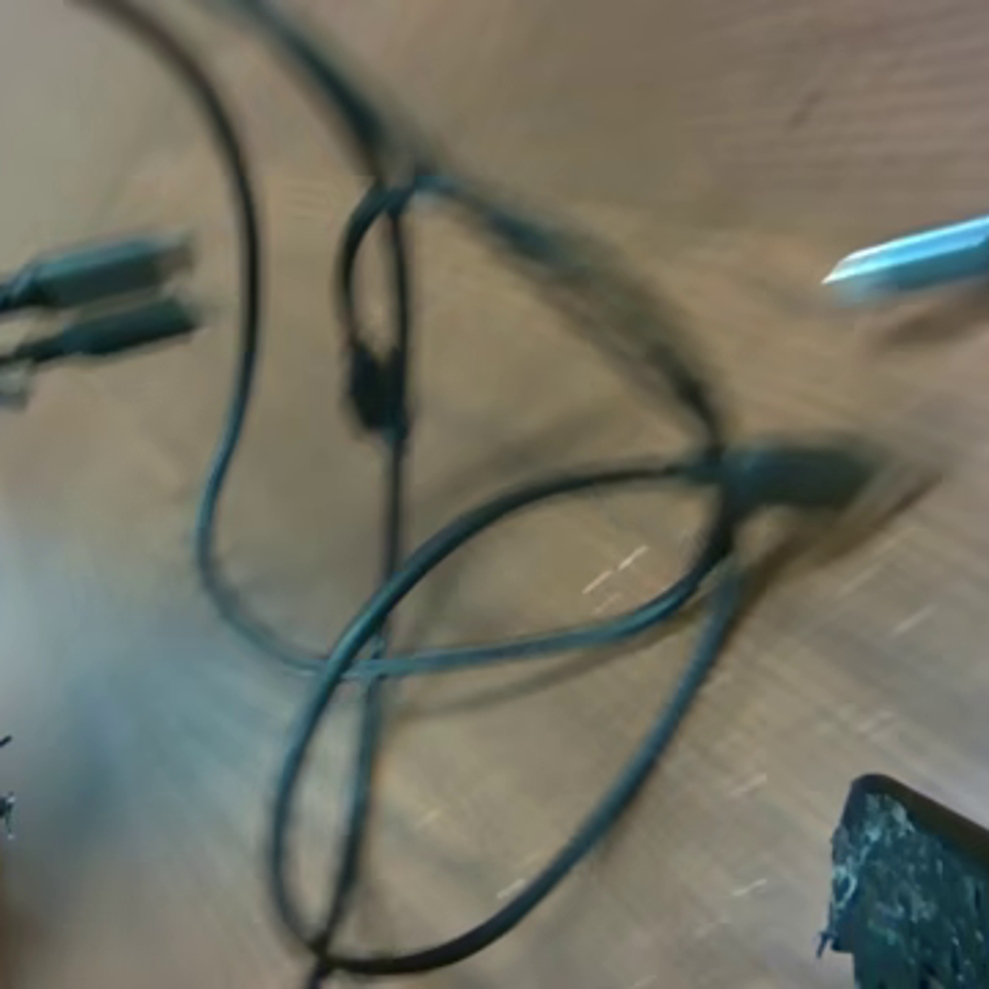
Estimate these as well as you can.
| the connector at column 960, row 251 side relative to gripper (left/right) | right |
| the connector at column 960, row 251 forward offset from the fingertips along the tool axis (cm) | 11.2 |
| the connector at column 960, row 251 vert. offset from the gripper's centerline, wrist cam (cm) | up 4.1 |
